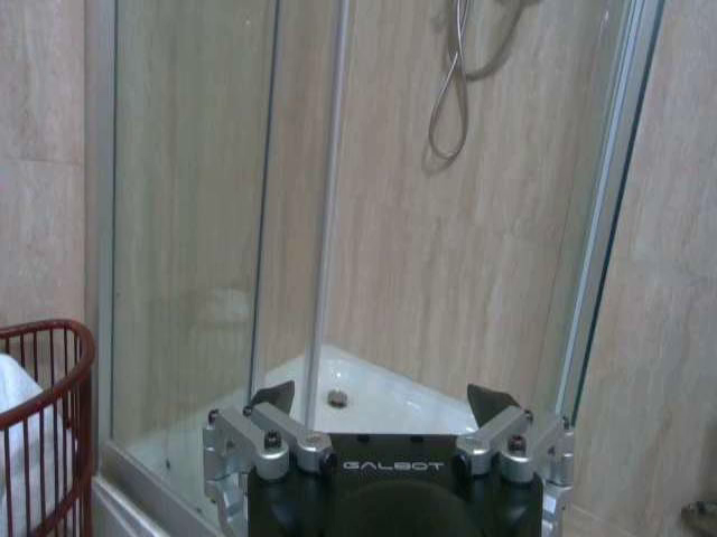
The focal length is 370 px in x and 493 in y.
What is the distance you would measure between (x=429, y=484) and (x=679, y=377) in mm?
1213

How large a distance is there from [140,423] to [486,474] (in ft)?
2.782

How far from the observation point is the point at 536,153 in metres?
1.101

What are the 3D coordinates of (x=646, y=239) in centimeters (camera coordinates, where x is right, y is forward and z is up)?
(78.0, 99.9, 6.9)

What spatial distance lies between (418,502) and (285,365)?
0.452m

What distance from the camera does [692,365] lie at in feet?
3.198

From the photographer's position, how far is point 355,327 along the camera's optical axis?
138.5 cm

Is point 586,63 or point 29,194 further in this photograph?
point 586,63

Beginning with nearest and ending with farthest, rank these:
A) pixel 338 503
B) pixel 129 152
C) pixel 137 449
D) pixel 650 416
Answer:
pixel 338 503 → pixel 129 152 → pixel 137 449 → pixel 650 416

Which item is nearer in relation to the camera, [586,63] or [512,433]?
[512,433]

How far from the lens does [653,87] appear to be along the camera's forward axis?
0.958 metres

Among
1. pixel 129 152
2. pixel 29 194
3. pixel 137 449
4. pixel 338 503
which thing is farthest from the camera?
pixel 137 449

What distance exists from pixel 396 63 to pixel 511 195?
1.710 ft

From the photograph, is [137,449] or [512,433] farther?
[137,449]

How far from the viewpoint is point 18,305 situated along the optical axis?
0.583 metres

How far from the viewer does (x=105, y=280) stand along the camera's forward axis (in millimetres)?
671

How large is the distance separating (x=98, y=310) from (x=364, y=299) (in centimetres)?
84.9

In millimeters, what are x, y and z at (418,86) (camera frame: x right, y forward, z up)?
(185, 1235, 476)

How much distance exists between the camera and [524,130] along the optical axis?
111.0 cm

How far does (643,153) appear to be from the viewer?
0.987 metres

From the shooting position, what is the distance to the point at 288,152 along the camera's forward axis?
0.512 m

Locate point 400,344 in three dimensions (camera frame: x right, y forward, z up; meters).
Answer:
(0.132, 1.316, -0.192)

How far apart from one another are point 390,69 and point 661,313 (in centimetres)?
99.2
